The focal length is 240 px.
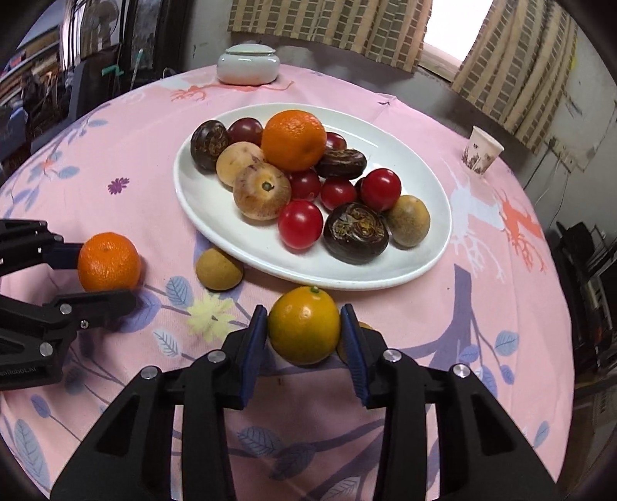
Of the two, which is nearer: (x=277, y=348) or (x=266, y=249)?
(x=277, y=348)

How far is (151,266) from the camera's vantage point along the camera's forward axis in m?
0.14

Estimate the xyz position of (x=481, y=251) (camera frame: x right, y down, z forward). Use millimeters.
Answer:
(201, 0, 218)

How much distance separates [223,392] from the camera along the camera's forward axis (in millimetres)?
65

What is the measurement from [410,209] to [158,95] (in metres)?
0.46

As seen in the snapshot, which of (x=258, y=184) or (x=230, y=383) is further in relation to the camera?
(x=258, y=184)

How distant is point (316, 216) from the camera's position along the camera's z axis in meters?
0.15

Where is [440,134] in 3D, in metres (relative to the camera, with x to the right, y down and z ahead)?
(0.303, -0.263, 0.422)

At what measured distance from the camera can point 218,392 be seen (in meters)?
0.06

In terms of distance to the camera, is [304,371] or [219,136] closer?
[304,371]

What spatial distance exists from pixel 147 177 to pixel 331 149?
17.8 centimetres

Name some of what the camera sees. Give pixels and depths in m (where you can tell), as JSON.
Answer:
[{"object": "paper cup", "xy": [482, 153], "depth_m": 0.308}, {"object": "pale lidded ceramic jar", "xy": [248, 64], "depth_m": 0.351}, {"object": "yellow-orange citrus", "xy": [303, 326], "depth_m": 0.105}, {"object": "small tan fruit", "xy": [218, 268], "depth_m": 0.129}, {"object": "white oval plate", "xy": [347, 280]}]

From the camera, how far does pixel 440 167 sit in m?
0.32

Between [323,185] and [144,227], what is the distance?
14.9 cm

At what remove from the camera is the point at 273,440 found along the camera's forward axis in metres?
0.10

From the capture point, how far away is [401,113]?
16.76 inches

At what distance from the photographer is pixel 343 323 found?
112mm

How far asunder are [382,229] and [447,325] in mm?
95
